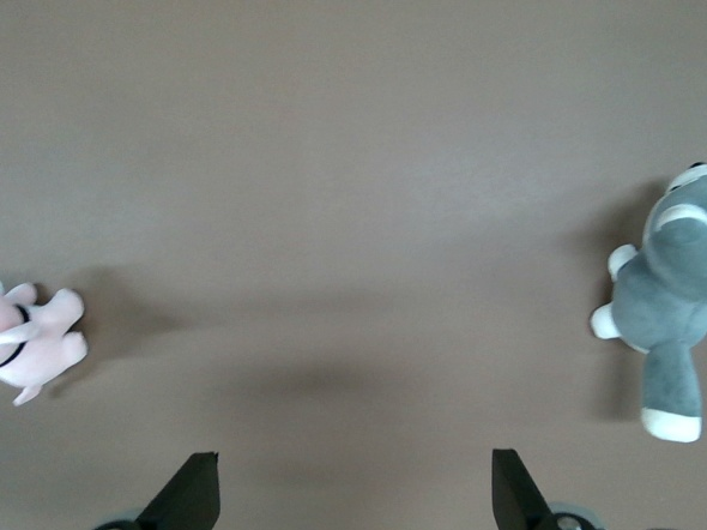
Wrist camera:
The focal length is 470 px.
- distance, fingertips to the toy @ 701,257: 39 cm
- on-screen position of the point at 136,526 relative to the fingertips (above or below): below
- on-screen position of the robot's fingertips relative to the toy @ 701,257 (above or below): below
